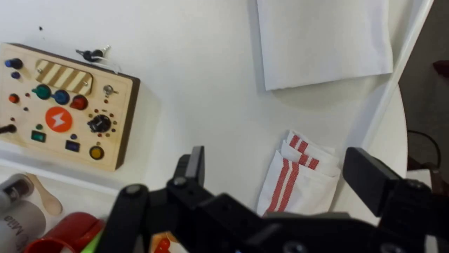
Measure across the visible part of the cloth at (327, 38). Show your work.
True size ≈ 17.6 cm
Edges: (261, 45), (388, 33)
Size in pixels = √((388 − 261)² + (45 − 33)²) = 128 px
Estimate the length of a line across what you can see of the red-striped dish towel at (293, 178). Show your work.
True size ≈ 10.1 cm
Edges: (268, 170), (334, 193)
Size in pixels = √((334 − 268)² + (193 − 170)²) = 70 px
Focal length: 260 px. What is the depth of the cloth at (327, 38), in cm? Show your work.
Depth = focal length × true size ÷ size in pixels = 260 × 17.6 ÷ 128 = 35.8 cm
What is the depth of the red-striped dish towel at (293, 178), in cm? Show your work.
Depth = focal length × true size ÷ size in pixels = 260 × 10.1 ÷ 70 = 37.5 cm
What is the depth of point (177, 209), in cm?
11.2
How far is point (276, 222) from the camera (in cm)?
9.0
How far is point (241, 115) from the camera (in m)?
0.400
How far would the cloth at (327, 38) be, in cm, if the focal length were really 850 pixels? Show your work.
Depth = focal length × true size ÷ size in pixels = 850 × 17.6 ÷ 128 = 116.9 cm
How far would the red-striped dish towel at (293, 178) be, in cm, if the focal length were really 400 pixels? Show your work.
Depth = focal length × true size ÷ size in pixels = 400 × 10.1 ÷ 70 = 57.7 cm
